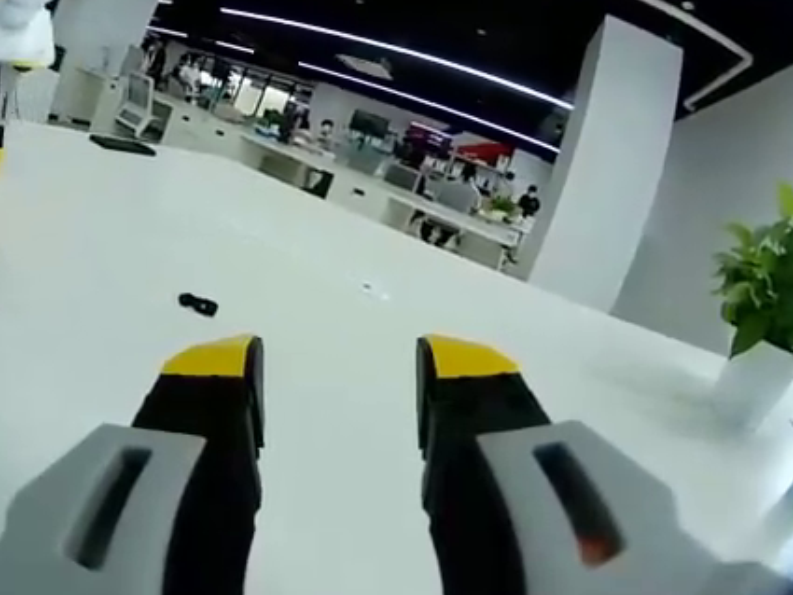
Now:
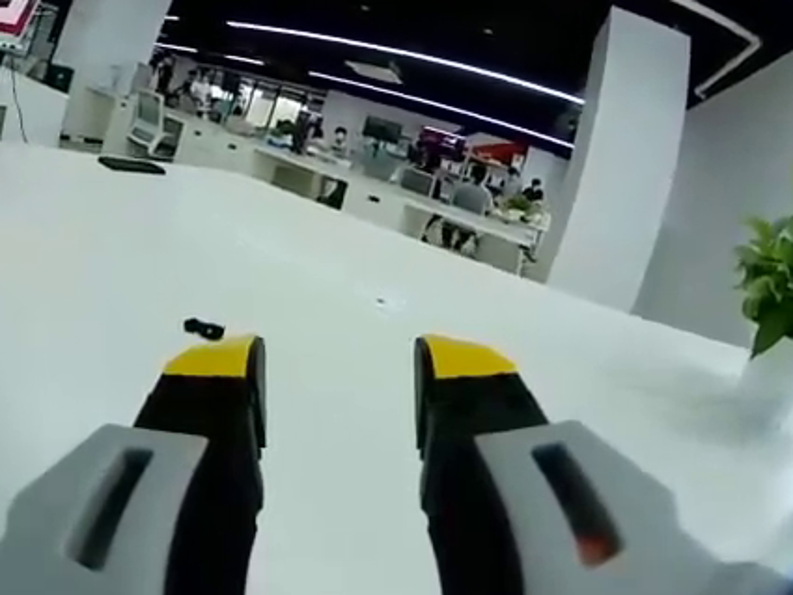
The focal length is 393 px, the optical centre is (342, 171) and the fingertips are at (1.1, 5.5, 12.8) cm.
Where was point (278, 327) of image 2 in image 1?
[273, 316]
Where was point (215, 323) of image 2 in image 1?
[209, 299]
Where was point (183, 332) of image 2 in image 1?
[178, 306]
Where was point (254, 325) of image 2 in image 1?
[248, 305]
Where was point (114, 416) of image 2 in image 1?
[110, 413]
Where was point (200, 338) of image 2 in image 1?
[195, 314]
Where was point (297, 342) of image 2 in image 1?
[292, 334]
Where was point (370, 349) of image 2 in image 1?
[363, 342]
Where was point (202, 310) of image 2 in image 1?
[195, 287]
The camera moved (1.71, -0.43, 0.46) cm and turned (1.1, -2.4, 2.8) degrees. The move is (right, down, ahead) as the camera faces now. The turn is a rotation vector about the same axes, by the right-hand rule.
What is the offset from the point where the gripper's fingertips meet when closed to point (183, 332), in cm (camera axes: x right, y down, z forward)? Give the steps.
Match in image 1: (178, 306)
Lens distortion: too large to triangulate
Depth by eye ≈ 26.5 cm
Right of the camera ≈ -12.2 cm
Down from the camera ≈ 12.4 cm
From the fingertips = (right, down, depth) − fingertips = (-12.2, 12.4, 26.5) − (1.1, 5.5, 12.8) = (-13.3, 6.9, 13.7) cm
If I closed now, would that point be between the fingertips? no
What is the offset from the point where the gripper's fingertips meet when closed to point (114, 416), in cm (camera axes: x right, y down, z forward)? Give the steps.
Match in image 1: (110, 413)
Lens distortion: too large to triangulate
Depth by eye ≈ 15.2 cm
Right of the camera ≈ -12.1 cm
Down from the camera ≈ 13.1 cm
From the fingertips = (right, down, depth) − fingertips = (-12.1, 13.1, 15.2) − (1.1, 5.5, 12.8) = (-13.2, 7.6, 2.4) cm
If I closed now, would that point be between the fingertips? no
